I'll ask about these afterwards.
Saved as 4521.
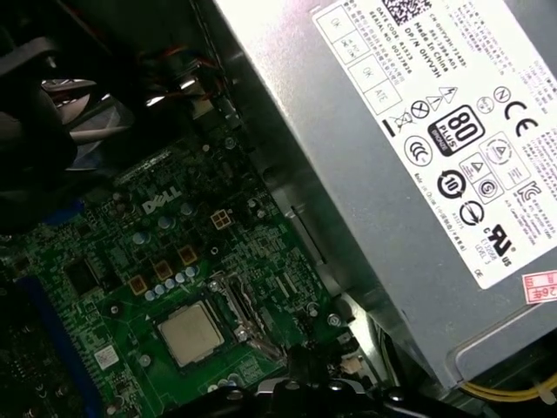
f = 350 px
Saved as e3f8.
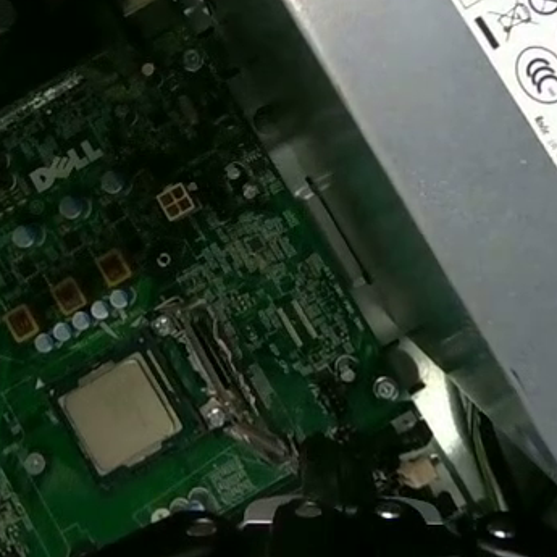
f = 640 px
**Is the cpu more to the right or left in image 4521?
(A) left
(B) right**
(A) left

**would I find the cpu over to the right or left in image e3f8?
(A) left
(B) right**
(A) left

